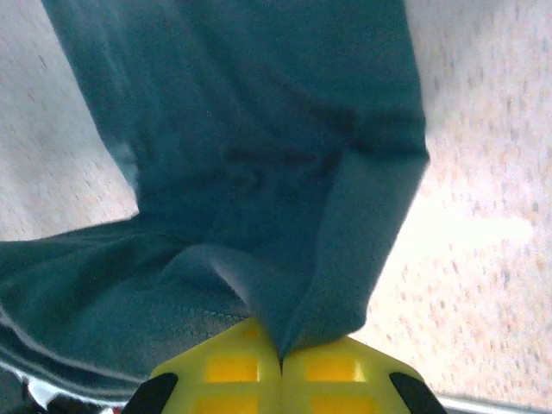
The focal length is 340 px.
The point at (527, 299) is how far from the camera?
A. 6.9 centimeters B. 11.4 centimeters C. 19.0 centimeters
C.
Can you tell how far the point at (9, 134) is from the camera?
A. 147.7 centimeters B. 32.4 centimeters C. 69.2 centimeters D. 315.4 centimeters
B.
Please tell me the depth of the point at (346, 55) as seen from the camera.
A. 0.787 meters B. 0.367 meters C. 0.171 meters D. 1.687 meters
C.
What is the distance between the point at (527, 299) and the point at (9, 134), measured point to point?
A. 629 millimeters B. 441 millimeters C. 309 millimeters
B.
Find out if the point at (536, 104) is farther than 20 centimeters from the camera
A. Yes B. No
B.
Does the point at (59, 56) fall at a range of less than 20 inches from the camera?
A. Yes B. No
A.
